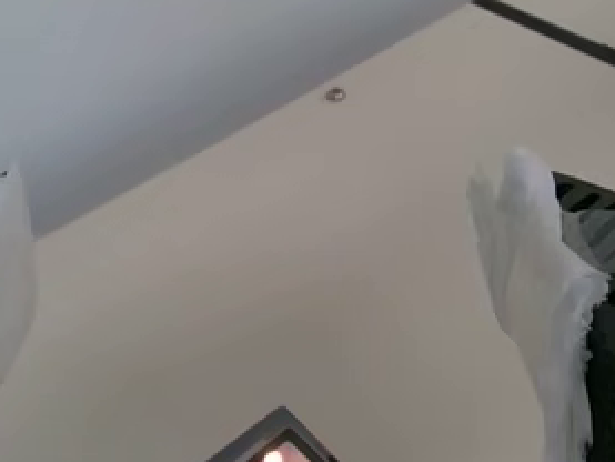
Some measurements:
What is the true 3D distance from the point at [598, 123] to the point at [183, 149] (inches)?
11.4
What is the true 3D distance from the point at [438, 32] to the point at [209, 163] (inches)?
8.6
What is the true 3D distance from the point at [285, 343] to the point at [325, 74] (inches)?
10.5
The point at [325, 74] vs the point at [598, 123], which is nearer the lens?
point at [598, 123]
